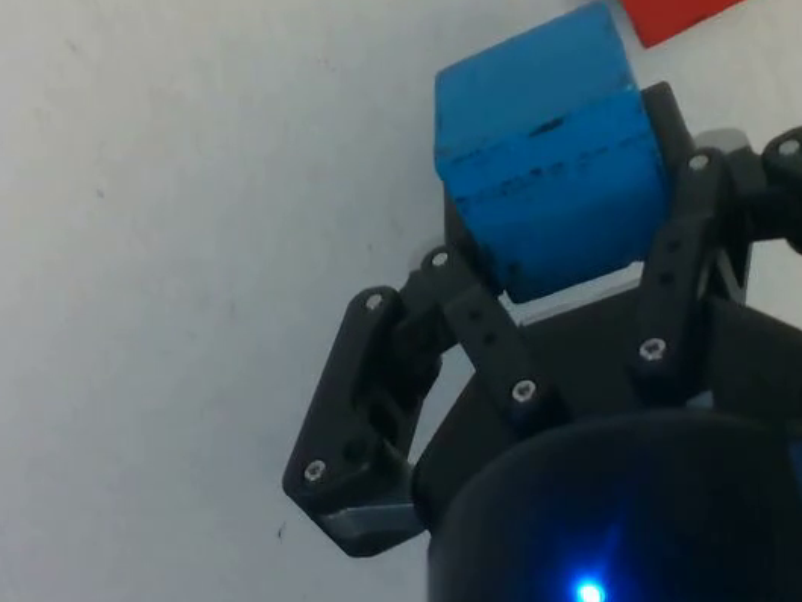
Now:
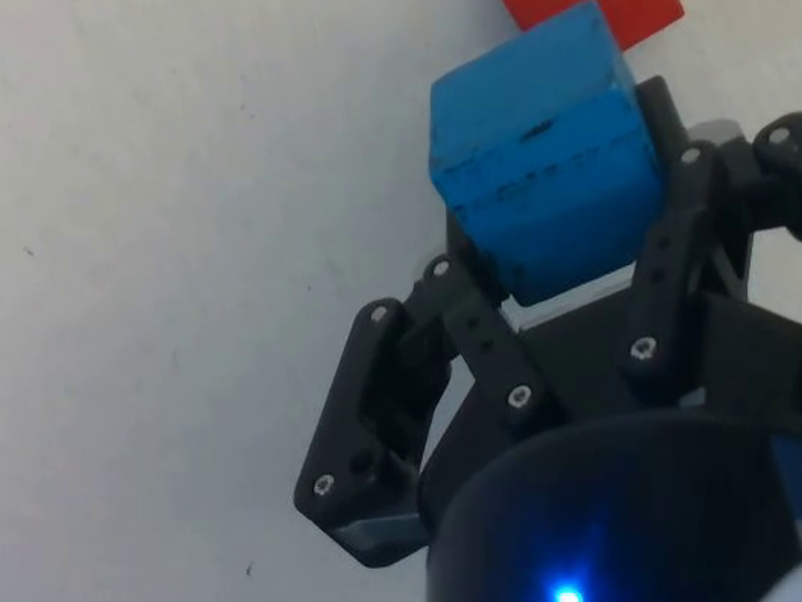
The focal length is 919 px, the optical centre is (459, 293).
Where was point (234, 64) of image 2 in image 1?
[320, 13]
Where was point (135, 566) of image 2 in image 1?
[167, 517]
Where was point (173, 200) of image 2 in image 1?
[246, 147]
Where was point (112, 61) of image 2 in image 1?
[203, 3]
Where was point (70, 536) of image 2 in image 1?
[106, 482]
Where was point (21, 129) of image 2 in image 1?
[107, 66]
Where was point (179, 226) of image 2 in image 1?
[249, 174]
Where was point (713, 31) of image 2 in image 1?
[789, 8]
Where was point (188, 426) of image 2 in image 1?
[235, 377]
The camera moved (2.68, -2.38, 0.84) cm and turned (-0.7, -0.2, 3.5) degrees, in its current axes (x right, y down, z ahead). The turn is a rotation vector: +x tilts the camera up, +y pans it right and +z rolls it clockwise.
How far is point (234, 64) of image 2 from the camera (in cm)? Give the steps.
Match in image 1: (320, 13)
Lens distortion: small
Corrected for the turn = (320, 13) rotated by (0.7, 0.2, -3.5) degrees = (306, 10)
Shift in x = 306 - 234 = 72 px
Pixels from centre = 306 - 459 = -153 px
Depth = (focal length · move right - pixels from centre · move ahead) / shift = (919 · 2.68 - (-153) · 0.84) / 72 = (2462.92 - (-128.52)) / 72 = 2591.44 / 72 = 36.0 cm
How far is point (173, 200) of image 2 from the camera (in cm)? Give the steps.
Match in image 1: (246, 147)
Lens distortion: small
Corrected for the turn = (246, 147) rotated by (0.7, 0.2, -3.5) degrees = (240, 149)
Shift in x = 240 - 173 = 67 px
Pixels from centre = 240 - 459 = -219 px
Depth = (focal length · move right - pixels from centre · move ahead) / shift = (919 · 2.68 - (-219) · 0.84) / 67 = (2462.92 - (-183.96)) / 67 = 2646.88 / 67 = 39.5 cm
